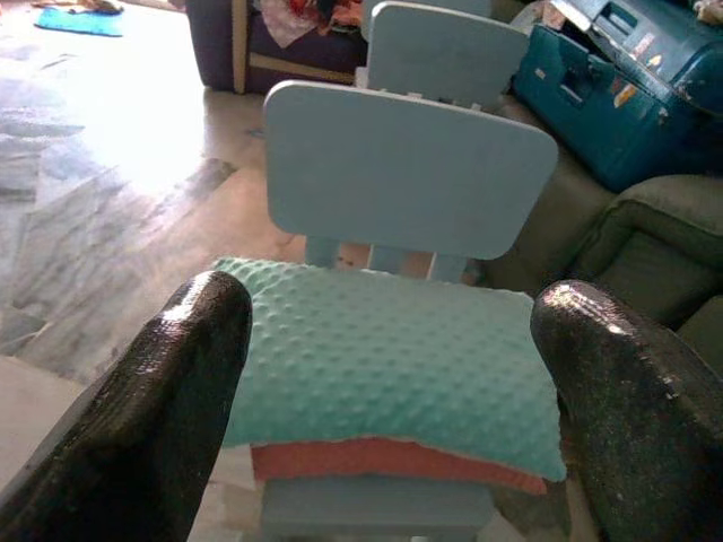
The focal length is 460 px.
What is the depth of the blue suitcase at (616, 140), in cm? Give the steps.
Actual size ≈ 28.3 cm
Endpoints: (612, 190), (625, 50)
Apparent size = sqrt((625 - 612)^2 + (190 - 50)^2) = 141 px
Distance = focal length * actual size / apparent size = 460 * 28.3 / 141 = 92.3 cm
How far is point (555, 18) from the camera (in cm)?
118.1
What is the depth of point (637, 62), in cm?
86.5
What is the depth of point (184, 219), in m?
1.284
